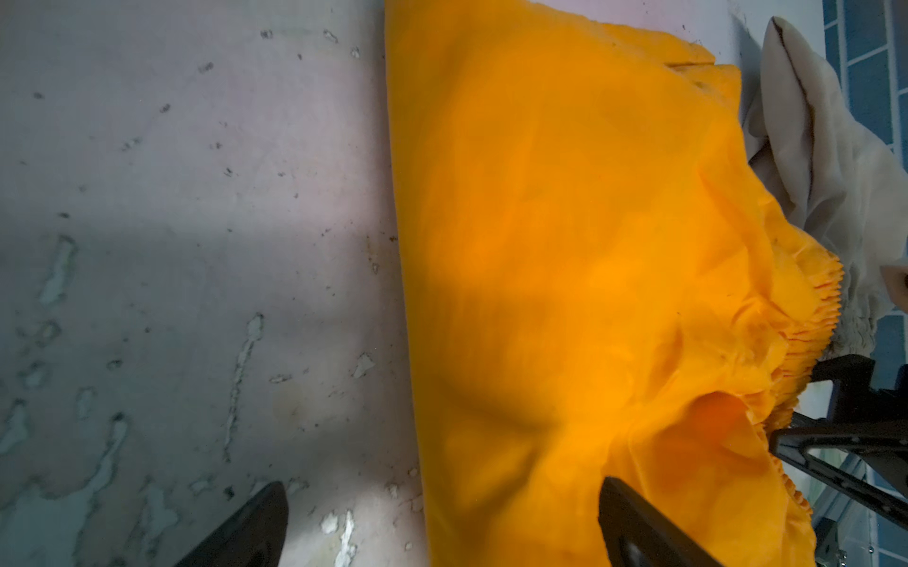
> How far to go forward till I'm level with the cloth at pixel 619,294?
3.9cm.
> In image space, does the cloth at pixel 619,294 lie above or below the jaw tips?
Above.
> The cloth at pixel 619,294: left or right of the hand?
Right.
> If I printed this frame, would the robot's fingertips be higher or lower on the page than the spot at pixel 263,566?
Higher.
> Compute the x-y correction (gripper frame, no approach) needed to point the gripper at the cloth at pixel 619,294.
6.3cm right and 4.1cm up.
